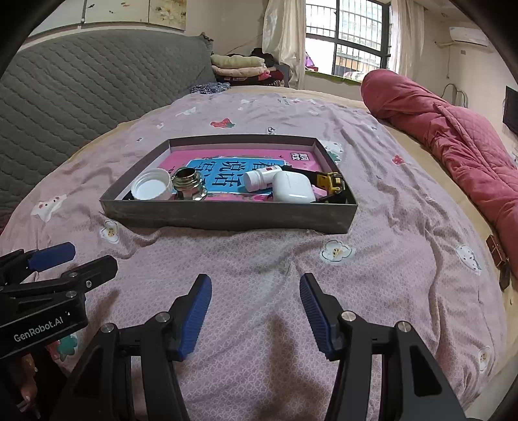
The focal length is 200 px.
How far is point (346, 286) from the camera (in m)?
0.154
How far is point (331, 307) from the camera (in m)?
0.083
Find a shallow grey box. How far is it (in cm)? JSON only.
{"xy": [227, 215], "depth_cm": 19.3}
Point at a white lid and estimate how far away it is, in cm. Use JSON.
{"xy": [151, 187], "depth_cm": 20.5}
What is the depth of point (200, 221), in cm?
20.0
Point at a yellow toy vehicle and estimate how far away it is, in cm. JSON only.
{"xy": [332, 181], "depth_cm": 19.8}
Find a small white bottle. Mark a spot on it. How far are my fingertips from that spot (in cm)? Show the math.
Where the fingertips would meet: at (258, 281), depth ≈ 12.9 cm
Small white bottle: at (261, 178), depth ≈ 23.4 cm
Ahead = object depth - fingertip depth = 23.4 - 12.9 = 10.5 cm
Right of the fingertips ≈ 0.4 cm
Down from the fingertips ≈ -9.4 cm
Total distance = √(ahead² + right² + down²) = √(10.5² + 0.4² + (-9.4)²) = 14.1 cm
